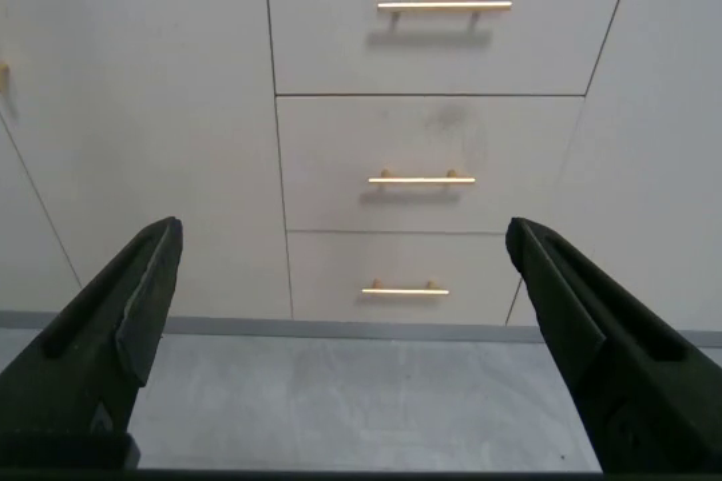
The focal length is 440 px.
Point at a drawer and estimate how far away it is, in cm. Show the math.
Pixel: (350, 48)
Opposite edges: (273, 47), (600, 47)
Span in pixels = 600 - 273 = 327 px
Real span ≈ 40.9 cm
Distance from the camera = focal length * real span / span in pixels = 440 * 40.9 / 327 = 55.0 cm
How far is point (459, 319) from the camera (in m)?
0.858
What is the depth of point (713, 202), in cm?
67.2
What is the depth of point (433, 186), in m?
0.669
